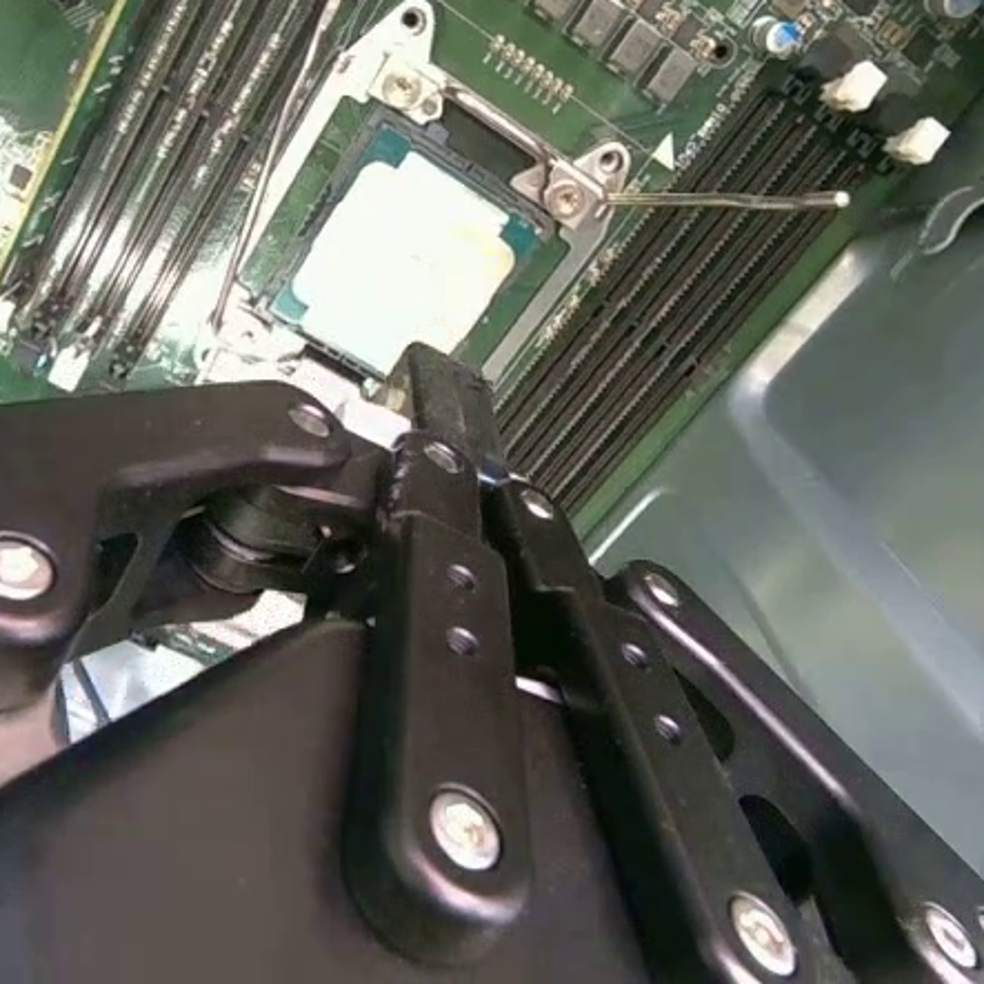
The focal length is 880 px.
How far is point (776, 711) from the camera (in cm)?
10.4
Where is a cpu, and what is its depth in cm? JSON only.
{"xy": [409, 256], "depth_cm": 21.2}
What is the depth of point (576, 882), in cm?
7.0
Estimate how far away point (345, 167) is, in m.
0.208
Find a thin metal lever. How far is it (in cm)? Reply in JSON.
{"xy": [731, 203], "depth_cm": 20.8}
